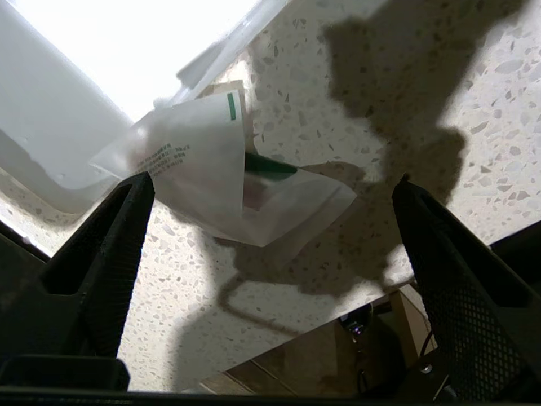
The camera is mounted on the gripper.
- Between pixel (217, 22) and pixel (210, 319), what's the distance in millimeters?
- 153 millimeters
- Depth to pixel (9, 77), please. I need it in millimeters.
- 144 millimeters
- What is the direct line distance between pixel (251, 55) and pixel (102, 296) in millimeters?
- 94 millimeters
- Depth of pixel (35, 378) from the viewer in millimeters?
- 62 millimeters
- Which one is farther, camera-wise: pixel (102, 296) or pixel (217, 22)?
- pixel (217, 22)
